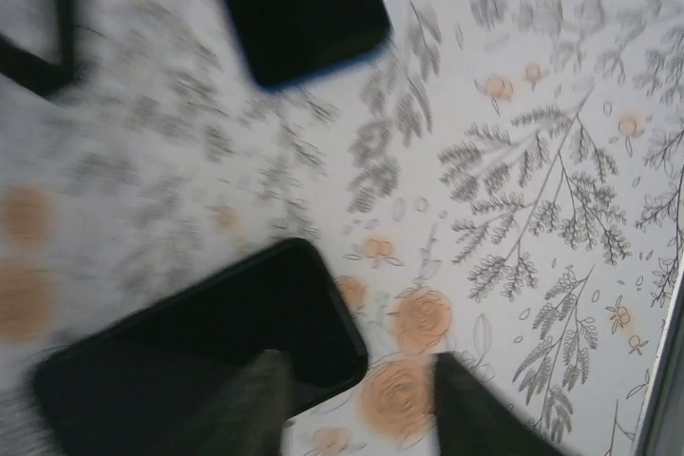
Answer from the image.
how much distance between gripper fingers and the phone case at (203, 351)
[cm]
about 12.2cm
